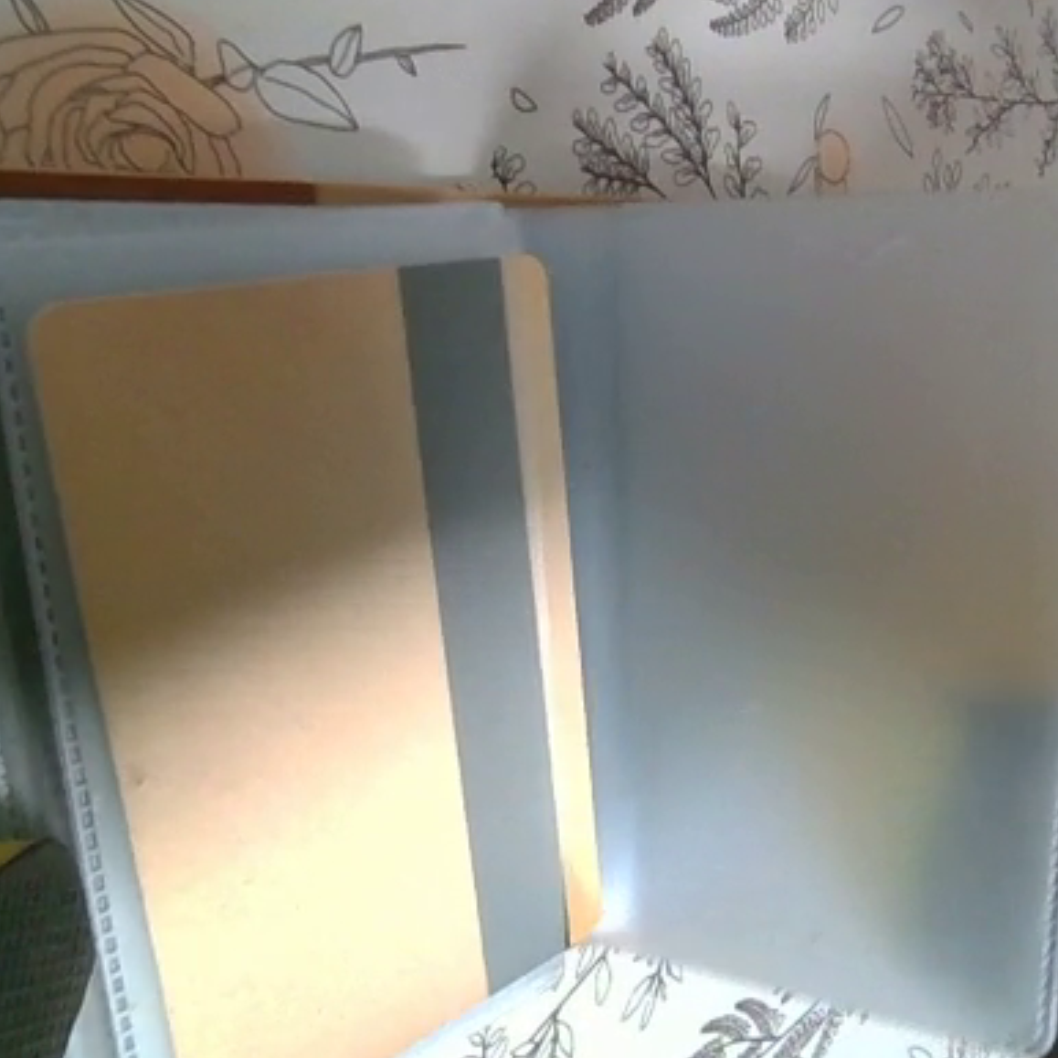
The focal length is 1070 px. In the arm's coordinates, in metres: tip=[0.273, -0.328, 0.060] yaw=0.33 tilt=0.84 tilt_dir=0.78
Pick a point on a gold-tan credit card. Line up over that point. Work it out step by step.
Gold-tan credit card: pixel (242, 686)
Spot straight below the gripper: (453, 817)
Gap right in the image ~ -0.022 m
Gap up in the image ~ 0.019 m
Image right, in the arm's axes = (cos(yaw), sin(yaw)) = (cos(0.33), sin(0.33)) = (0.946, 0.324)
Image up, in the arm's axes = (-sin(yaw), cos(yaw)) = (-0.324, 0.946)
Move = gap right * image right + gap up * image up = -0.022 * (0.946, 0.324) + 0.019 * (-0.324, 0.946) = (-0.027, 0.011) m
New position = tip + move = (0.273, -0.328) + (-0.027, 0.011) = (0.246, -0.317) m
Length of the move = sqrt((-0.027)**2 + 0.011**2) = 0.029 m
Lined up to begin with (within 0.02 m)? 0.029 >= 0.02, so no
